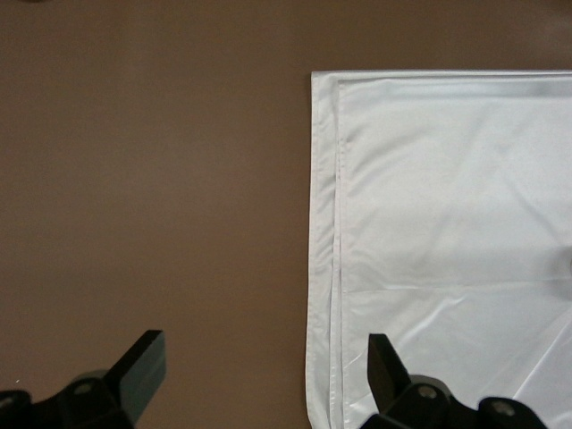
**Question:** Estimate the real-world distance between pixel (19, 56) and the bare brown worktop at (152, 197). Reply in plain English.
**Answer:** Roughly 32.0 centimetres in a straight line.

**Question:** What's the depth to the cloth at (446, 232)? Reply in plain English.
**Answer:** Close to 58.9 centimetres.

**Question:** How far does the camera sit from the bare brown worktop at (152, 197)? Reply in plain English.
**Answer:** About 59.2 centimetres from the camera.

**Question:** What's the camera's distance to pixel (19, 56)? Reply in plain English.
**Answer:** Roughly 57.5 centimetres from the viewpoint.

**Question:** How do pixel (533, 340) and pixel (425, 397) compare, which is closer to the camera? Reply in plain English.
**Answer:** Pixel (425, 397) is the nearer one.

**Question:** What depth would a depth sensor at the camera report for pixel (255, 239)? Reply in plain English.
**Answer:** It's 59.5 centimetres away.

